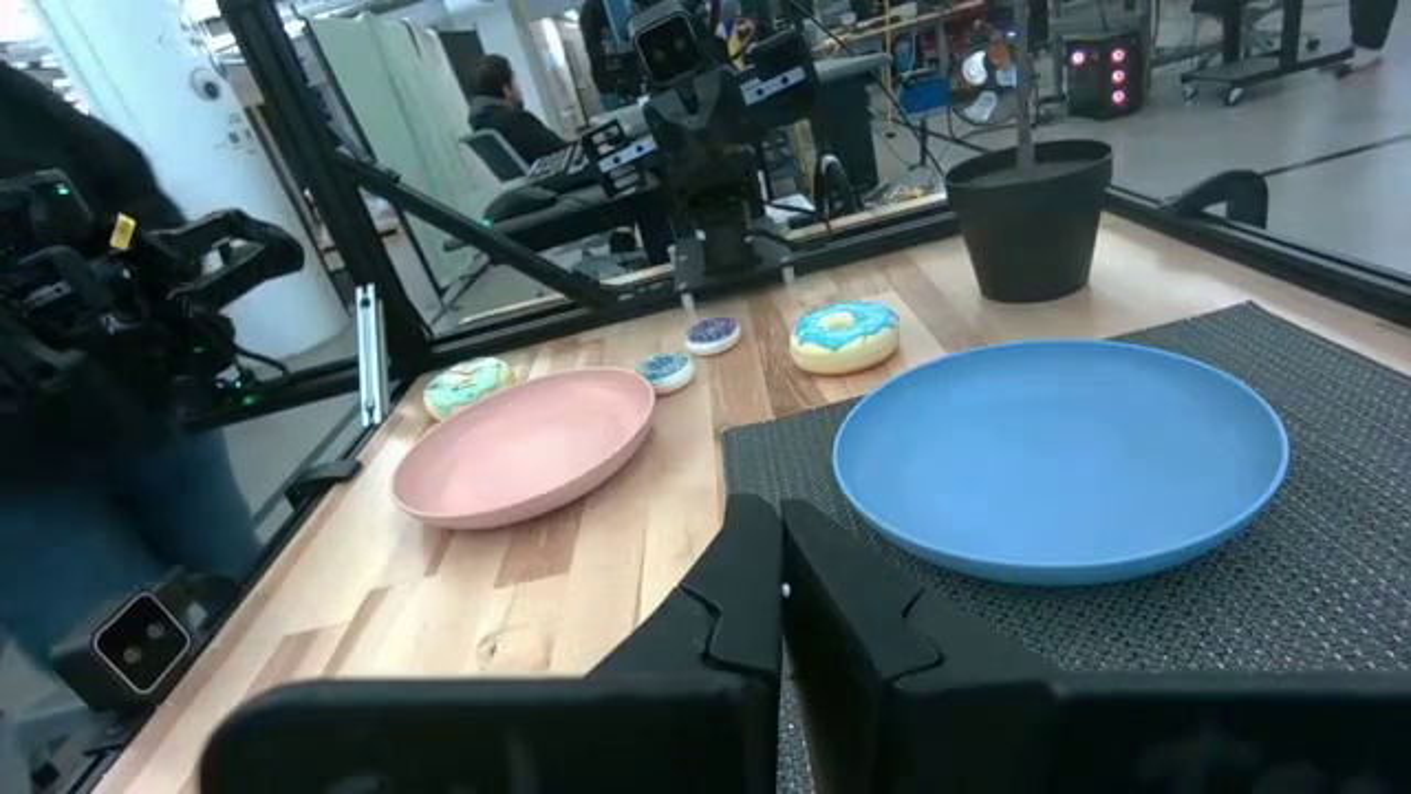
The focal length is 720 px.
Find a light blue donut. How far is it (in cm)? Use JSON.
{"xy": [874, 318], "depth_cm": 52.9}
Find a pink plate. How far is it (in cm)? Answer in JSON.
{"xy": [536, 444], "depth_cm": 53.9}
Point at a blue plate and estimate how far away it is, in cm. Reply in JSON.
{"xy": [1050, 462], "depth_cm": 36.2}
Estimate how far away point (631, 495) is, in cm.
44.8
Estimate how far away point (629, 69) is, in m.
0.559
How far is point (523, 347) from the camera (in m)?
0.761
